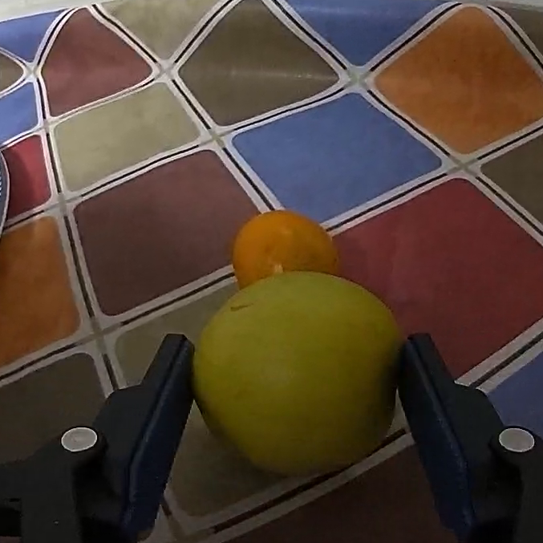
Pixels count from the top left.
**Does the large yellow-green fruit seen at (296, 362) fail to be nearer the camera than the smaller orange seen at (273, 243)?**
no

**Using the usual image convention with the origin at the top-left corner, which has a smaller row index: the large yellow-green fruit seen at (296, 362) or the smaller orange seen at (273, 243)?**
the smaller orange

